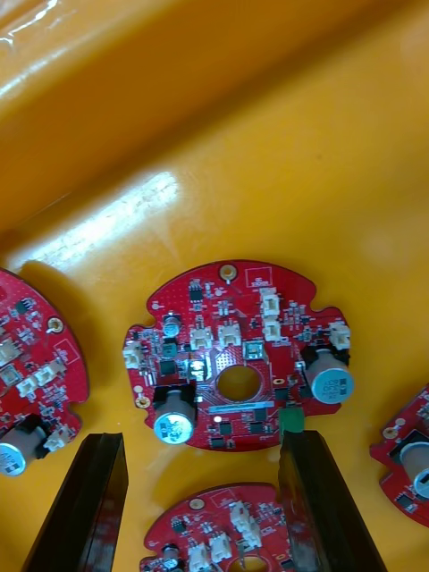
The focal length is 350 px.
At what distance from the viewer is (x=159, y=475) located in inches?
6.50

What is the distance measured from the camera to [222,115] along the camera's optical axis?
0.449 feet

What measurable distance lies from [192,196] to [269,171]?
32mm

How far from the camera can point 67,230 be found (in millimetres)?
146

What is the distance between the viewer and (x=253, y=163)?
0.139 metres

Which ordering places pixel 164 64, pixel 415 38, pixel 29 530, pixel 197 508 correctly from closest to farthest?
1. pixel 164 64
2. pixel 415 38
3. pixel 197 508
4. pixel 29 530

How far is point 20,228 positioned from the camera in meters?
0.147

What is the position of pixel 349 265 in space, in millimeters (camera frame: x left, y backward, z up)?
(-59, -144, 5)

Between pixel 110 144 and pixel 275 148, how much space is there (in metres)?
0.063

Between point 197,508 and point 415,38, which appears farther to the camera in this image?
point 197,508

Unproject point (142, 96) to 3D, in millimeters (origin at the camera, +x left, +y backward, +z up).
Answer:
(19, -106, 55)

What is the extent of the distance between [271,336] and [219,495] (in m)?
0.075

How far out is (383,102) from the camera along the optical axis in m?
0.134

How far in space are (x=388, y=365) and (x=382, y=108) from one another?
0.105 meters

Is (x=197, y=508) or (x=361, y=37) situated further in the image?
(x=197, y=508)

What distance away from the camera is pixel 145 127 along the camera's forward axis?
126mm

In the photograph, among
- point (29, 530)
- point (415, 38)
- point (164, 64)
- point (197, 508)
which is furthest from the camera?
point (29, 530)

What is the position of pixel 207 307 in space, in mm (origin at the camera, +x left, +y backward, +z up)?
(-1, -137, -12)

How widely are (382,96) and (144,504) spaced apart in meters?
0.207

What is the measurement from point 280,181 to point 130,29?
0.260ft

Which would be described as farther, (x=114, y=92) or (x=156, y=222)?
(x=156, y=222)

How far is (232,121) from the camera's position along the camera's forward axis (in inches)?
5.40

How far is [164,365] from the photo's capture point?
0.474ft
